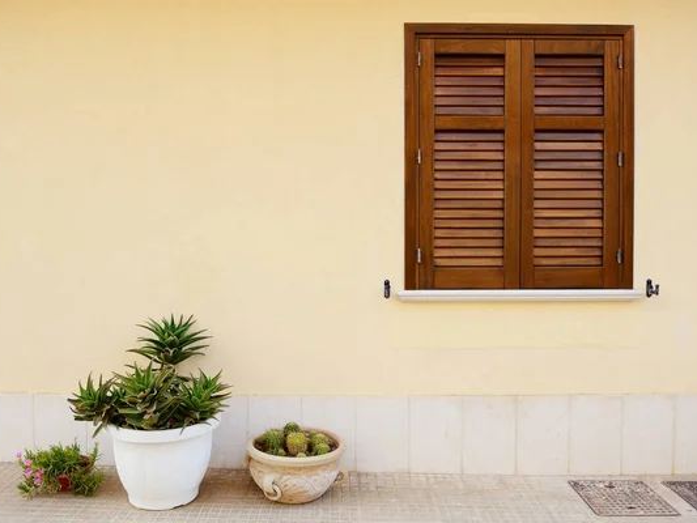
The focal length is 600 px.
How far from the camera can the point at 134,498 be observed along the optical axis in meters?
3.24

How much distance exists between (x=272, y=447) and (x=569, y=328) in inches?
75.6

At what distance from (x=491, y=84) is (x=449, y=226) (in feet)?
2.99

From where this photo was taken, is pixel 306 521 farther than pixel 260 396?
No

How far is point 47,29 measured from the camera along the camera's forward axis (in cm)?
366

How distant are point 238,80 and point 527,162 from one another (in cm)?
183

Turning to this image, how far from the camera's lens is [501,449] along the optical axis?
370cm

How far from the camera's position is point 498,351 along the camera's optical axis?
12.1ft

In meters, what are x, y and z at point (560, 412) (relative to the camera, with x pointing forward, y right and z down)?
(3.69, 1.31, 0.93)

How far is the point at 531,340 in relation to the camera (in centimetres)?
369

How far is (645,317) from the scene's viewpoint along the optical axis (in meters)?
3.69

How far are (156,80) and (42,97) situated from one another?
709mm

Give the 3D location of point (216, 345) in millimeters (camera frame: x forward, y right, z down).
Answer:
(3696, -814, 520)

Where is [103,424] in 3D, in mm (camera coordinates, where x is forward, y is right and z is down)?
(3148, -1283, 854)

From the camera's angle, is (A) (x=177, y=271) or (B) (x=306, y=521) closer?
(B) (x=306, y=521)

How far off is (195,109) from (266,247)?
95 centimetres

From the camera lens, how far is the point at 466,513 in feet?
10.5

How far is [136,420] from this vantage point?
10.2ft

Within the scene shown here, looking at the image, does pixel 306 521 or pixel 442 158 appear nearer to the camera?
pixel 306 521

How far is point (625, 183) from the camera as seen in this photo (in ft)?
12.0

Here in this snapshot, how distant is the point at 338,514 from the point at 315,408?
2.26 feet
